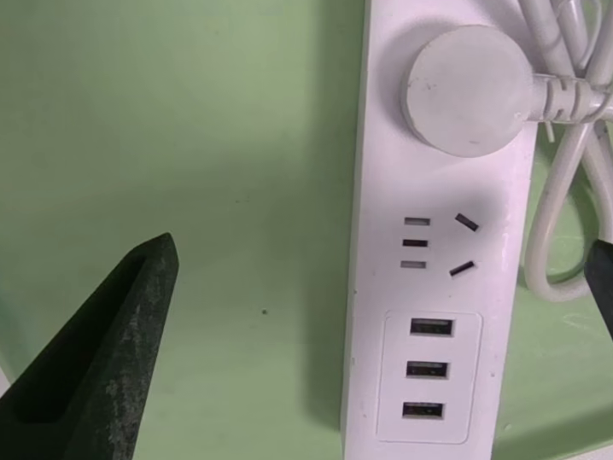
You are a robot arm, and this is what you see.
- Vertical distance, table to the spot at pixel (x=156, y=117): 0.00 metres
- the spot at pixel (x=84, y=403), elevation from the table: 0.12 metres
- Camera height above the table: 0.19 metres
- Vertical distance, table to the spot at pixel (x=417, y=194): 0.03 metres
